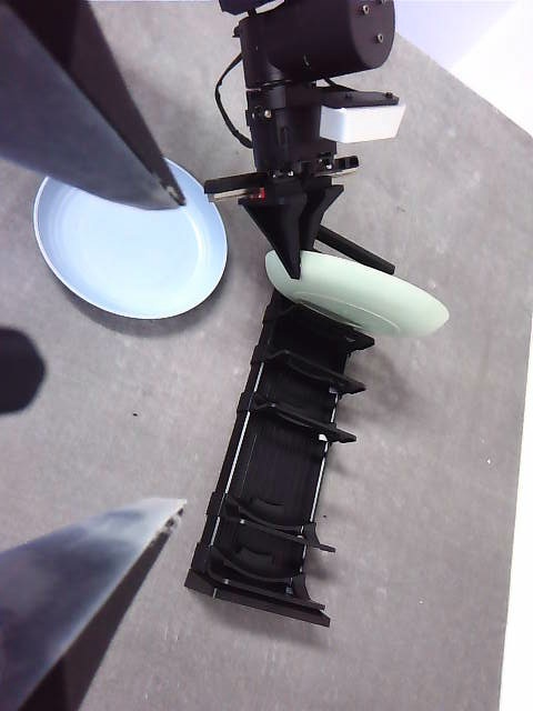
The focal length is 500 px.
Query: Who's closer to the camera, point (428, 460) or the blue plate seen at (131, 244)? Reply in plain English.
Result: When point (428, 460) and the blue plate seen at (131, 244) are compared by distance to the camera, the closer is the blue plate seen at (131, 244).
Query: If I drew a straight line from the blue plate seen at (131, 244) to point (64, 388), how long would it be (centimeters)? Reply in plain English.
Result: The distance of the blue plate seen at (131, 244) from point (64, 388) is about 17.3cm.
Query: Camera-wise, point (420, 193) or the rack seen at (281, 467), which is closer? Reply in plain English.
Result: The nearer to the camera, of point (420, 193) and the rack seen at (281, 467), is the rack seen at (281, 467).
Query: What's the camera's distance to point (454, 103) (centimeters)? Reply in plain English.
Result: The depth at point (454, 103) is 86.1cm.
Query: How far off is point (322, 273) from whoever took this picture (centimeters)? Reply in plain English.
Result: The camera sees point (322, 273) at a depth of 45.4cm.
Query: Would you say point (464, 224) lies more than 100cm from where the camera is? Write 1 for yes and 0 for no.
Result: 0
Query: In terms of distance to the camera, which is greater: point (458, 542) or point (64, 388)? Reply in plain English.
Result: In terms of distance to the camera, between point (458, 542) and point (64, 388) the larger belongs to point (458, 542).
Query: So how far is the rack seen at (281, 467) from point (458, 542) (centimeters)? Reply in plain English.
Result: Between the rack seen at (281, 467) and point (458, 542), the distance is 26.7cm.
